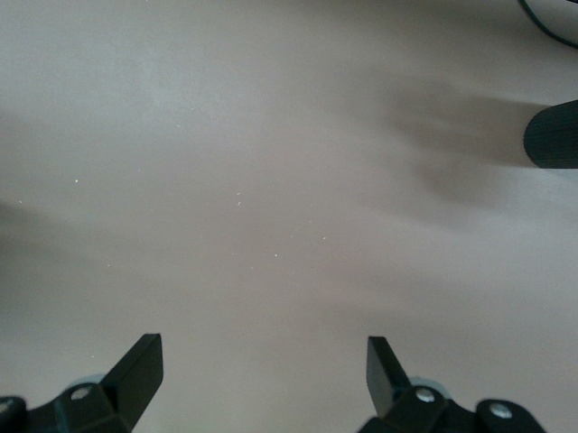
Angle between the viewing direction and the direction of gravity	8°
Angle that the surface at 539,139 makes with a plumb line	6°
